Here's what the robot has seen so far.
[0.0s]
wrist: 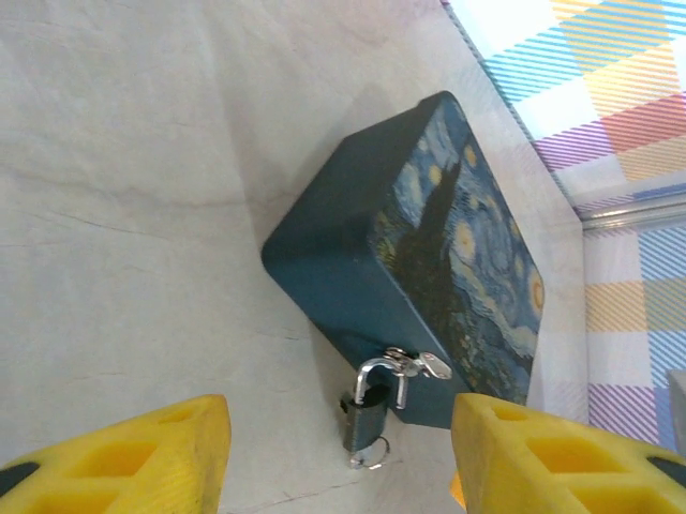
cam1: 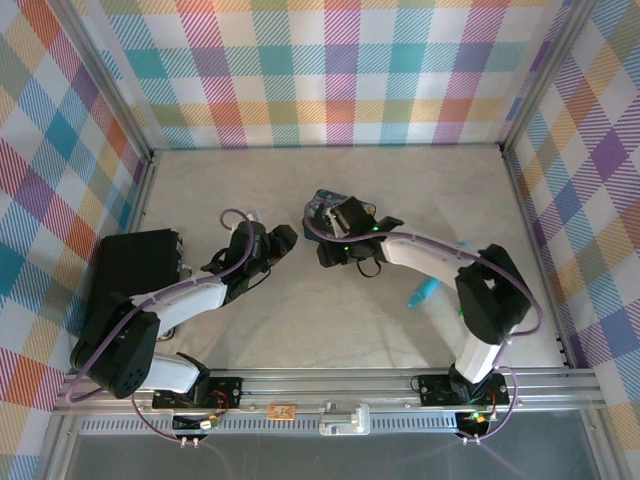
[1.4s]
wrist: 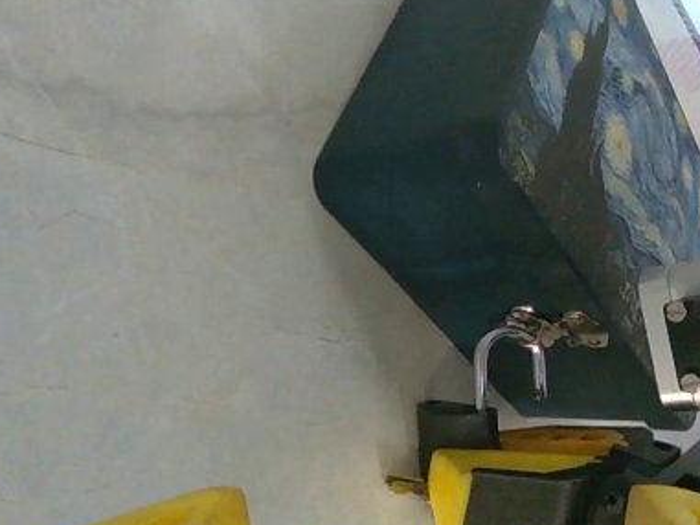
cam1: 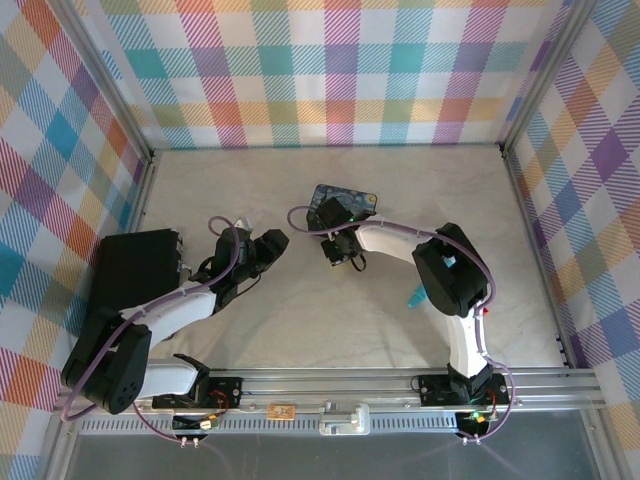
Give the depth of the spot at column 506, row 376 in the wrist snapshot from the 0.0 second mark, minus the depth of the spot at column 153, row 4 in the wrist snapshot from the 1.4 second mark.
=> 4.0 centimeters
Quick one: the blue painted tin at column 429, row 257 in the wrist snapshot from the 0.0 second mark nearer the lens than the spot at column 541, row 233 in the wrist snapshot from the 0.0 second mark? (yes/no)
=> yes
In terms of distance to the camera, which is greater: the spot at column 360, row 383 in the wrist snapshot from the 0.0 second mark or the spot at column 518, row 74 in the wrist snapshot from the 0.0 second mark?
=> the spot at column 518, row 74 in the wrist snapshot from the 0.0 second mark
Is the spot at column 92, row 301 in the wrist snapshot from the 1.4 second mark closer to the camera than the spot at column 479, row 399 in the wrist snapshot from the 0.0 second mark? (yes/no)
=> no
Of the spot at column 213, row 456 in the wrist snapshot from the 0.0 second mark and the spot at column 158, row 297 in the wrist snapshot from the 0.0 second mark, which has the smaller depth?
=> the spot at column 213, row 456 in the wrist snapshot from the 0.0 second mark
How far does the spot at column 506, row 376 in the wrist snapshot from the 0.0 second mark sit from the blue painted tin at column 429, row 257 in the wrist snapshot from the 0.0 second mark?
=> 10.0 centimeters
